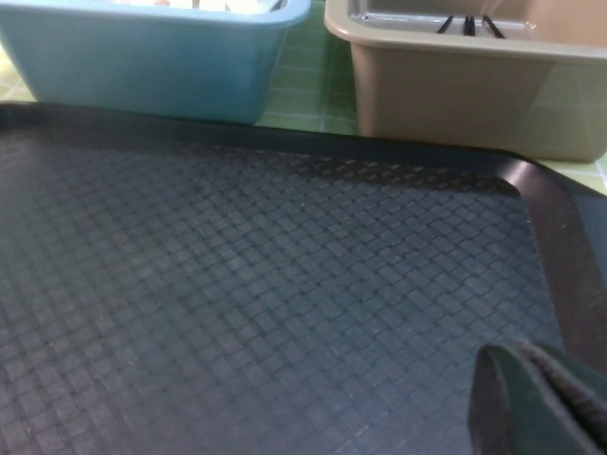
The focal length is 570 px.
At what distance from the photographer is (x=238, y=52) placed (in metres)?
0.36

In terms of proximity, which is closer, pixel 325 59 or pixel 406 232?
pixel 406 232

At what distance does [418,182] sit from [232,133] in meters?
0.13

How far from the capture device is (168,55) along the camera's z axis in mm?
365

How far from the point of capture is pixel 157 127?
1.289 feet

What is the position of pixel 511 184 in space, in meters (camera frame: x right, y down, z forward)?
(0.135, -0.028, 0.372)

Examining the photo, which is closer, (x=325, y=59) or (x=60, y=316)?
(x=60, y=316)

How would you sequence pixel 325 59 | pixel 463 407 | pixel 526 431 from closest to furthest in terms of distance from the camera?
pixel 526 431
pixel 463 407
pixel 325 59

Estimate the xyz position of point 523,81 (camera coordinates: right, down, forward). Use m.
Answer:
(0.128, -0.085, 0.337)

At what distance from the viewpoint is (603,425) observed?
0.267ft

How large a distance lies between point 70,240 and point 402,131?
0.710 ft

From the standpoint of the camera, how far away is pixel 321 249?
12.55 inches

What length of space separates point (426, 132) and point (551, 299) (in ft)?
0.45

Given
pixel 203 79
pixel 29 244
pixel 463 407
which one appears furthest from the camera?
pixel 203 79

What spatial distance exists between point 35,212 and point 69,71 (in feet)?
0.36

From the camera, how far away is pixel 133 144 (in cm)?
38.6

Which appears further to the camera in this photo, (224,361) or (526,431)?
(224,361)

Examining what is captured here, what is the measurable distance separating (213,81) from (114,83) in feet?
0.23

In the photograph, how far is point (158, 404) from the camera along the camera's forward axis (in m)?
0.24

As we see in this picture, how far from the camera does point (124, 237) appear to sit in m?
0.32

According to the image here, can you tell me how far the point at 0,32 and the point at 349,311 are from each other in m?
0.28

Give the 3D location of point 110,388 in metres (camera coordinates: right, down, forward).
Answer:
(-0.083, 0.069, 0.247)

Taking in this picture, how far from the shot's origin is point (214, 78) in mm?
380
